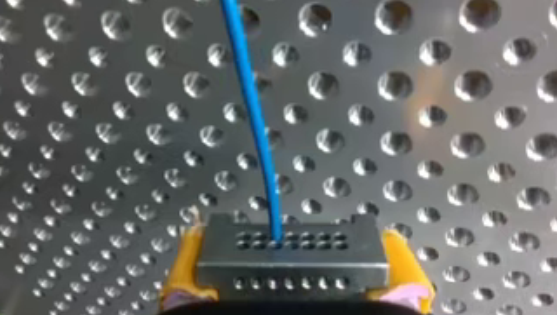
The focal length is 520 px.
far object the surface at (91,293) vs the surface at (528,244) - the surface at (91,293)
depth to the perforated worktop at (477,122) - 14.8 centimeters
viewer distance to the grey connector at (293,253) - 11.4 centimeters
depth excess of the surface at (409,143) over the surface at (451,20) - 2.9 centimeters
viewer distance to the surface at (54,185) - 21.7 centimeters
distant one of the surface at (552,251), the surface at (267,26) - the surface at (552,251)
